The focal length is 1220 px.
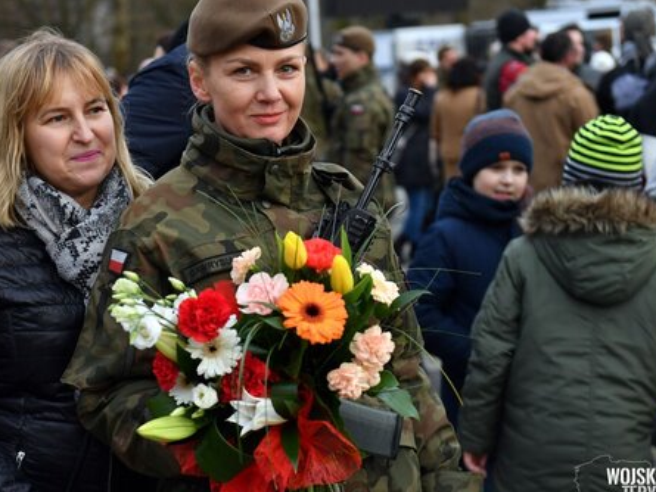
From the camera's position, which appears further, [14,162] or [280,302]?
[14,162]

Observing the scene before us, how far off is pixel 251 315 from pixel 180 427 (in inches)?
10.1

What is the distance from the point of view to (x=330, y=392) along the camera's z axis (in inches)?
93.0

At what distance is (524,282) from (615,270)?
12.2 inches

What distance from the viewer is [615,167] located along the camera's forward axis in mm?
4275

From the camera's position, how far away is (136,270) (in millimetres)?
2584

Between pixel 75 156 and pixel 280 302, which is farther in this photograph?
pixel 75 156

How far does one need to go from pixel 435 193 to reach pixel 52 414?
9.98 meters

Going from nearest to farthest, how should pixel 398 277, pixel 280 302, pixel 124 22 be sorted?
1. pixel 280 302
2. pixel 398 277
3. pixel 124 22

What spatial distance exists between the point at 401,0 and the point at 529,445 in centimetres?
1436

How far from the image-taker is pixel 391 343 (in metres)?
2.36

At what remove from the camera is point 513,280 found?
4189 millimetres

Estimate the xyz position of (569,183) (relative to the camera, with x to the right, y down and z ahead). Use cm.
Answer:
(86, -22, 439)

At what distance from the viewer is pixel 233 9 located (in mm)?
2604

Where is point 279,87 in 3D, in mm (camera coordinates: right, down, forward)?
(-107, -347, 2660)

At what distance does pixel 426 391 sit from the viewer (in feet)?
9.40

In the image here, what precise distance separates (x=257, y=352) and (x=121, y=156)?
0.93 m

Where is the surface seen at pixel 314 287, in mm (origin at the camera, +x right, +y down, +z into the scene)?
(-25, 79, 2286)

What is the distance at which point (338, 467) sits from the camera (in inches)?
94.2

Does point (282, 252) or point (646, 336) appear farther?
point (646, 336)

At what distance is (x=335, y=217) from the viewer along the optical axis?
9.01 feet

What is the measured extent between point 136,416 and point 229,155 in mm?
601

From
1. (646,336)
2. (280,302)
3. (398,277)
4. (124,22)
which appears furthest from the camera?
(124,22)
